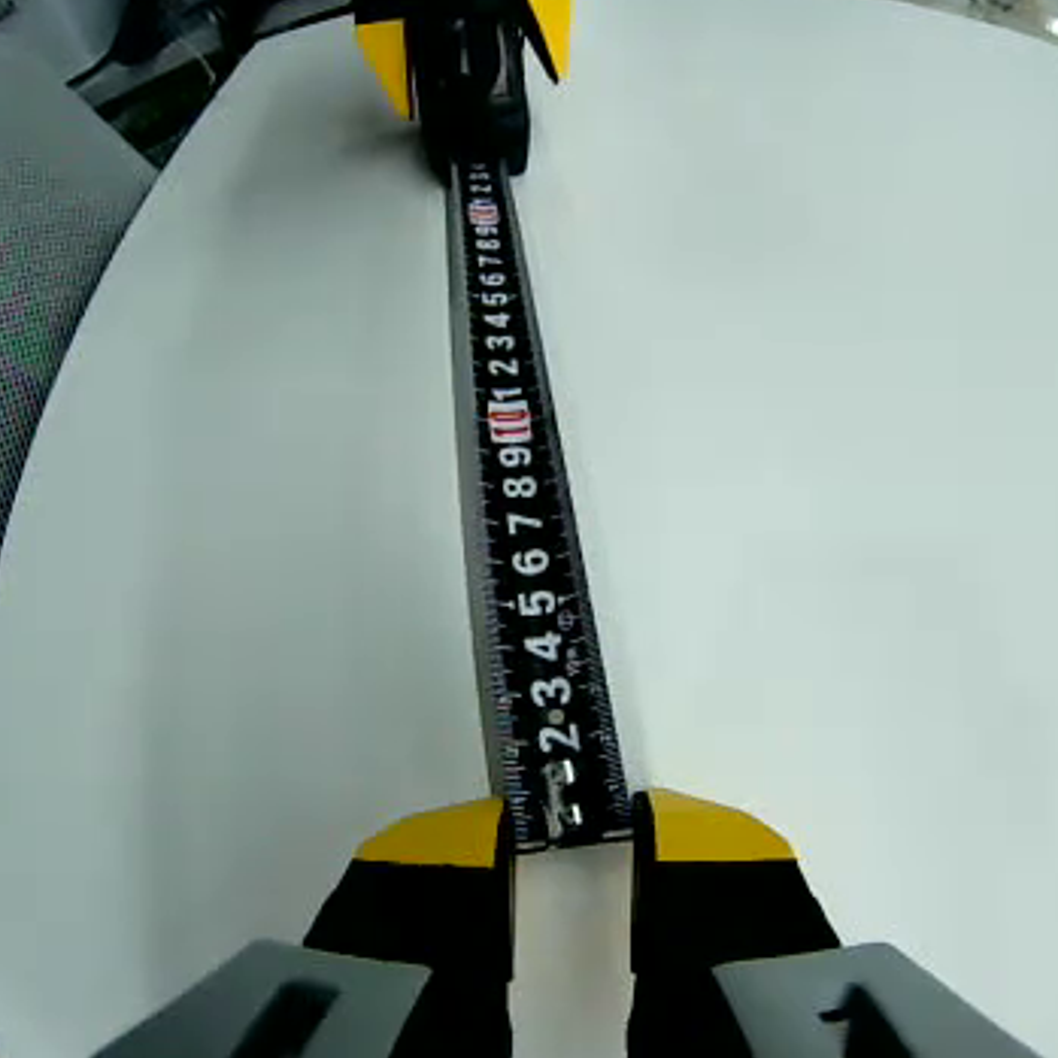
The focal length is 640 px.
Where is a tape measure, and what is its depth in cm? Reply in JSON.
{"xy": [541, 662], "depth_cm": 13.2}
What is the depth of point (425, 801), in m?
0.125
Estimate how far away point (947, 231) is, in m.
0.217
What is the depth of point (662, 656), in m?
0.140
